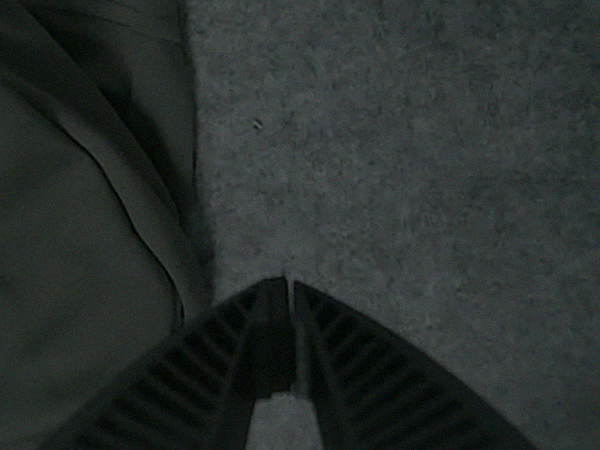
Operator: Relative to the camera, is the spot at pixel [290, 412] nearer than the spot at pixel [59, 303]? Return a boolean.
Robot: False
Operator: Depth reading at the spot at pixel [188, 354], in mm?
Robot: Around 110 mm
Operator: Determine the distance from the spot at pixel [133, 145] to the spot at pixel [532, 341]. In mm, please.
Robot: Around 146 mm
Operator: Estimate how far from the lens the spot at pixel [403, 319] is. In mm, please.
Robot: Around 254 mm
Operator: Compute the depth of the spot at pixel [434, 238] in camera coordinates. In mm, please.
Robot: Around 247 mm
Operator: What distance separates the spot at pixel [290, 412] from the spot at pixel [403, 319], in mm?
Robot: Around 51 mm
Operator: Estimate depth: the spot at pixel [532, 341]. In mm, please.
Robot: Around 253 mm
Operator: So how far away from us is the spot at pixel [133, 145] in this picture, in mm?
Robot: Around 231 mm
